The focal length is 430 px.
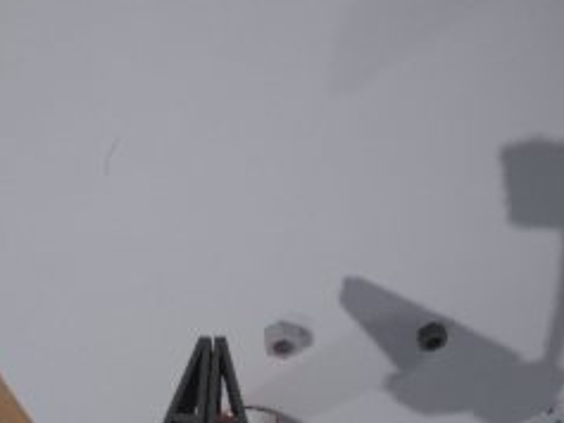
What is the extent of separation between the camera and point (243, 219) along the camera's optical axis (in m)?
0.189

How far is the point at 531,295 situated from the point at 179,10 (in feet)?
0.786

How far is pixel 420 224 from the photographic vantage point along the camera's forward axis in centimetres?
19.6

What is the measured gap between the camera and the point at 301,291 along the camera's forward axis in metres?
0.214

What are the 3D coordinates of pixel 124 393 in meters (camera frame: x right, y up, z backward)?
(-0.106, -0.122, -0.258)

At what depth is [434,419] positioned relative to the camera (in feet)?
0.983

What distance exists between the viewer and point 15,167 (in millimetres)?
165

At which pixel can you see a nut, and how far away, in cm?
(282,348), 22.9 cm

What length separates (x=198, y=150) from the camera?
17.0 centimetres

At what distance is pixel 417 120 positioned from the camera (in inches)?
6.59

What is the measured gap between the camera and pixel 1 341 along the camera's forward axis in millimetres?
226

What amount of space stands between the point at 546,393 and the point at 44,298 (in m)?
0.387

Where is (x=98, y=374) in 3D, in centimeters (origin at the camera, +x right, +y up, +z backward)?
(-11.9, -10.4, -24.6)
